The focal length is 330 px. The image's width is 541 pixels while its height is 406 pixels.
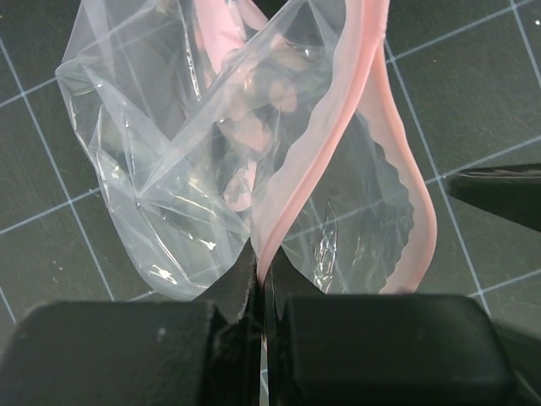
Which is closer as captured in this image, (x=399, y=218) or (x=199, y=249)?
(x=399, y=218)

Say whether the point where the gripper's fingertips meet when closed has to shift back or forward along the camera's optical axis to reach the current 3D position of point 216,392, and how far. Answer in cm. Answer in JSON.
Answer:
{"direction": "back", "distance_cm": 10.8}

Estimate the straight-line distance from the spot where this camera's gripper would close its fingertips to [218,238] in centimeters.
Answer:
14.9

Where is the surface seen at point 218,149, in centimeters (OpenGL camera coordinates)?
(-4.4, 4.6, -27.7)

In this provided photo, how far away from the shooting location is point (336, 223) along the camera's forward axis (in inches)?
11.24

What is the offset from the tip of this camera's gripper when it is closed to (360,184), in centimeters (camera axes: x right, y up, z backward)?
(7.7, 3.5, -12.5)

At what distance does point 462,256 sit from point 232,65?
255 mm

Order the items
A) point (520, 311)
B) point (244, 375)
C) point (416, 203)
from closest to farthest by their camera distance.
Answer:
point (244, 375)
point (416, 203)
point (520, 311)

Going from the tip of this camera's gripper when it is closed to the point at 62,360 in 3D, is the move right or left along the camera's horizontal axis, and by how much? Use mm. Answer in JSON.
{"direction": "left", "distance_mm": 16}

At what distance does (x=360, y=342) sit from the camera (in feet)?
0.10

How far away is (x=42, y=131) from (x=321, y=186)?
0.26 m

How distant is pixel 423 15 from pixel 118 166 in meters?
0.29

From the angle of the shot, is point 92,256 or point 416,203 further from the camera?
point 92,256

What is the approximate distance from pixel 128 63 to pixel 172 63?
41 millimetres

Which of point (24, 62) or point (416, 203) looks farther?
point (24, 62)

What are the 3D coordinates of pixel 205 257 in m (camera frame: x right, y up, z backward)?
(-0.059, -0.047, -0.298)

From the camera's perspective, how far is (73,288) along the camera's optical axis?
0.32m

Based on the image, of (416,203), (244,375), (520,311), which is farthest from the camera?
(520,311)

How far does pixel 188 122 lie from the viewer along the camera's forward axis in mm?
282

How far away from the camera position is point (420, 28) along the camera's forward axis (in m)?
0.27

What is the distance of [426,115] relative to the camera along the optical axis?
28.0 cm

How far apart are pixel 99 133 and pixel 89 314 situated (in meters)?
0.31

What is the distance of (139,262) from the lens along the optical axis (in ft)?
1.01

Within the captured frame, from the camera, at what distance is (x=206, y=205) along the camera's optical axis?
287 mm

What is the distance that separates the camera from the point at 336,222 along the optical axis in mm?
285

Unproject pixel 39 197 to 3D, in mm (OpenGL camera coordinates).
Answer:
(-220, 7, -311)

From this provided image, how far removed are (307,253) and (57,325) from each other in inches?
10.50
